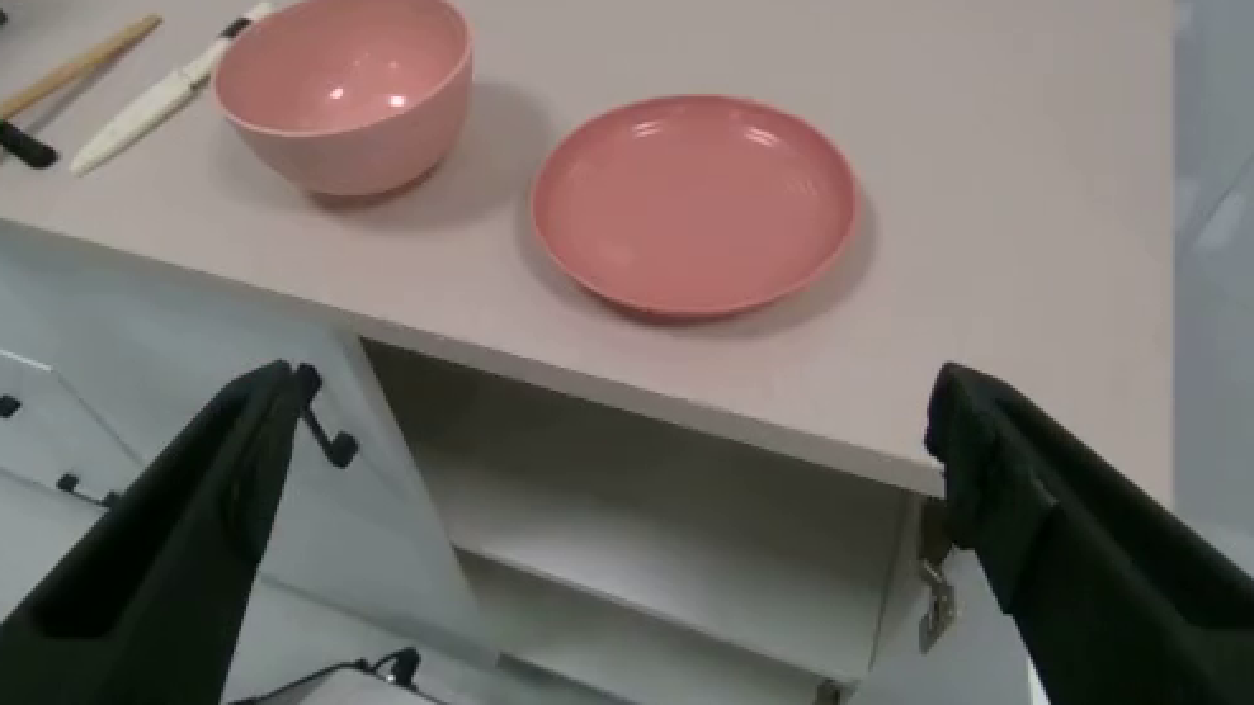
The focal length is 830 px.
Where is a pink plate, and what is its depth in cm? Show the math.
Location: (694, 191)
Endpoints: (531, 206), (856, 206)
Size in the image = 856 - 531 = 325 px
Actual size: about 16.7 cm
Depth = focal length * actual size / size in the image = 830 * 16.7 / 325 = 42.6 cm
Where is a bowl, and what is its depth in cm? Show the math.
Location: (343, 77)
Endpoints: (217, 91), (468, 91)
Size in the image = 468 - 217 = 251 px
Actual size: about 14.1 cm
Depth = focal length * actual size / size in the image = 830 * 14.1 / 251 = 46.6 cm
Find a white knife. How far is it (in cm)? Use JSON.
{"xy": [186, 79], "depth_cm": 56.0}
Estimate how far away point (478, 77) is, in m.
0.539
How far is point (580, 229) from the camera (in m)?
0.444
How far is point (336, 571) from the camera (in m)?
0.968
